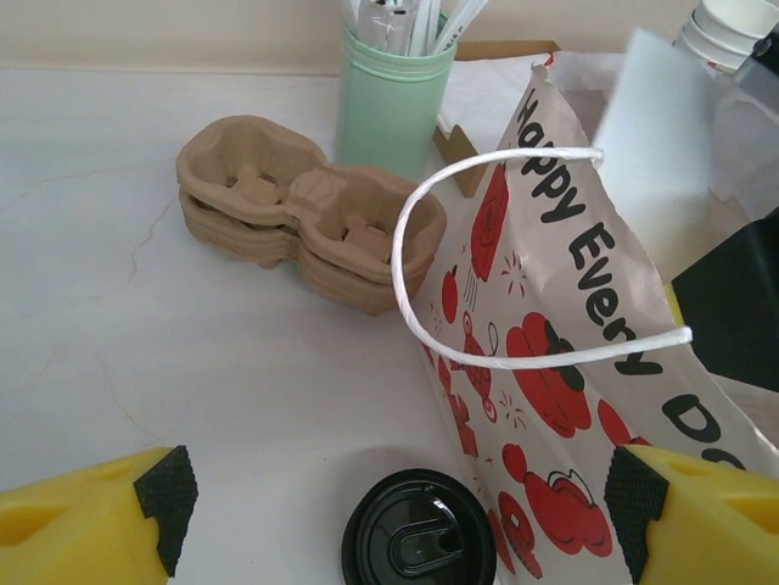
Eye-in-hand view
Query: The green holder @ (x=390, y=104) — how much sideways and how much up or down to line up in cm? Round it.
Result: Left by 0 cm / up by 4 cm.
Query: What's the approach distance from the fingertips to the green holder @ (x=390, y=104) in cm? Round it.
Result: 39 cm.
